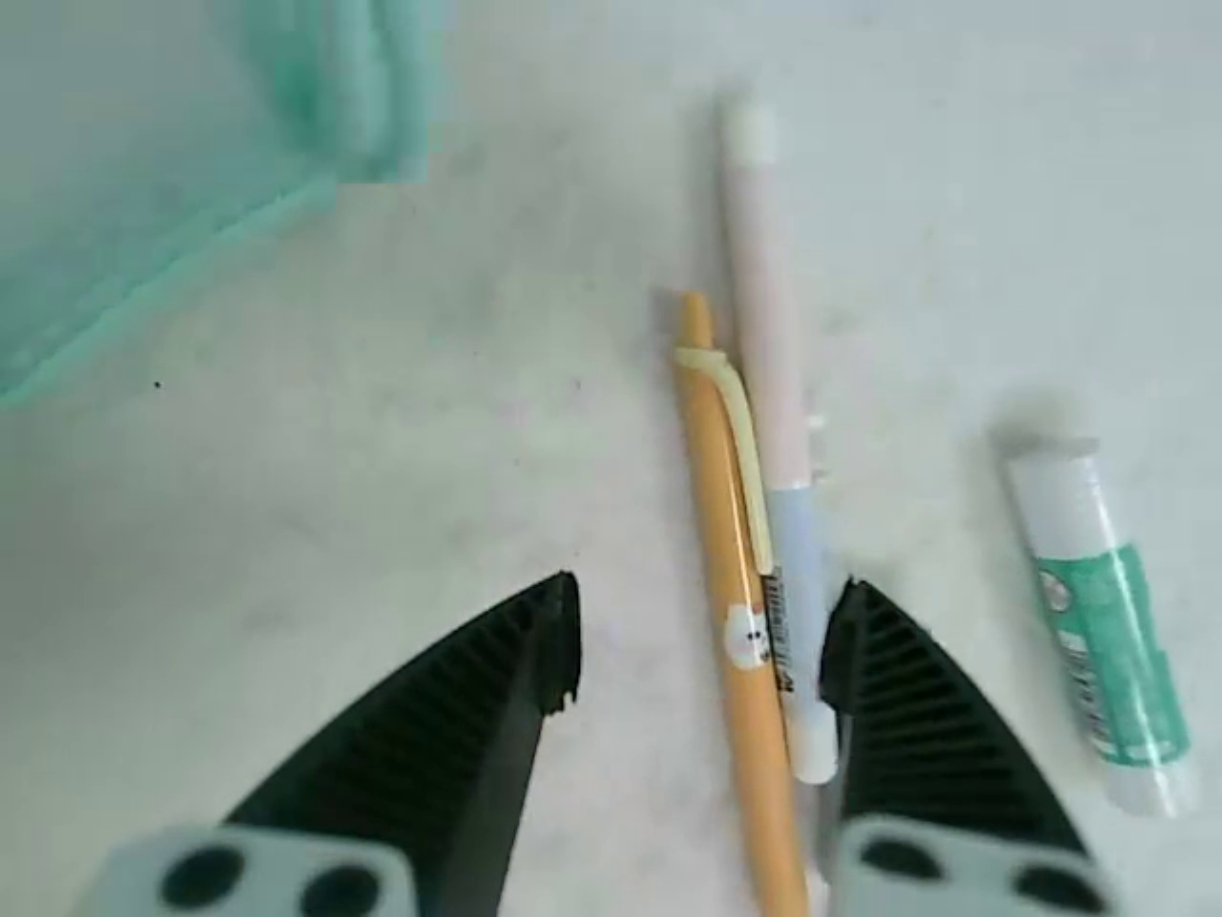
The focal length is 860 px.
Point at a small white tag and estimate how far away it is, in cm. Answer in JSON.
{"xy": [749, 648], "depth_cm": 18.0}
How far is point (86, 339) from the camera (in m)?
0.169
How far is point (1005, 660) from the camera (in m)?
0.197
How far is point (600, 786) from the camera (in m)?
0.185
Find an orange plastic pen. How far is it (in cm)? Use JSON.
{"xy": [753, 705], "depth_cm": 18.0}
